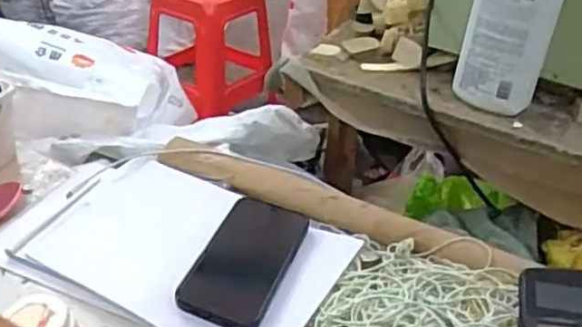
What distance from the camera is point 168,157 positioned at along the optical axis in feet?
2.333

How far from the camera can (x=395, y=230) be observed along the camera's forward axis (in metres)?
0.615

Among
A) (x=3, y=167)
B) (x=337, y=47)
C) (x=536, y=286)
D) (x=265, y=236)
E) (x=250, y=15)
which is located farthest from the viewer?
(x=250, y=15)

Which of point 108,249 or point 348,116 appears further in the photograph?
point 348,116

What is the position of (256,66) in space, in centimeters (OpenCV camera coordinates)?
(-13.9, -38.3, 253.7)

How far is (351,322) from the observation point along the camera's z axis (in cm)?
52.7

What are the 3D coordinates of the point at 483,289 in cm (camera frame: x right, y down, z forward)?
(15.5, 10.2, 54.6)

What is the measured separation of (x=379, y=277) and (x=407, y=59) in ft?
1.901

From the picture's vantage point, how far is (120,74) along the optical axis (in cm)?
101.1

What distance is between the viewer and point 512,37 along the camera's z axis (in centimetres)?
92.1

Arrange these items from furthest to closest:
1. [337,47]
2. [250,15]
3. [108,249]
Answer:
[250,15]
[337,47]
[108,249]

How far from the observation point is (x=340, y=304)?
1.779 ft

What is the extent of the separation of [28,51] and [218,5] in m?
1.157

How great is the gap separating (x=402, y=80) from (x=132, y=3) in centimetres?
191.2

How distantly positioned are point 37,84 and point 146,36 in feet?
5.920

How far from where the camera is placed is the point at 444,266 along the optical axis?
576 mm

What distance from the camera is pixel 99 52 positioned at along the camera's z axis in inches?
41.49

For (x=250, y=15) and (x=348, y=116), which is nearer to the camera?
(x=348, y=116)

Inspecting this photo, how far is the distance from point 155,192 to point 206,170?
12.7 cm

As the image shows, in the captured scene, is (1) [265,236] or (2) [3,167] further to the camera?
(2) [3,167]

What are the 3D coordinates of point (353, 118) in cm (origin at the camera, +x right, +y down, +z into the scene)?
(9.9, -7.4, 105.8)

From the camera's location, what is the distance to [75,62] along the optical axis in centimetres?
98.6

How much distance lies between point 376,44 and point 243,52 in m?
1.441
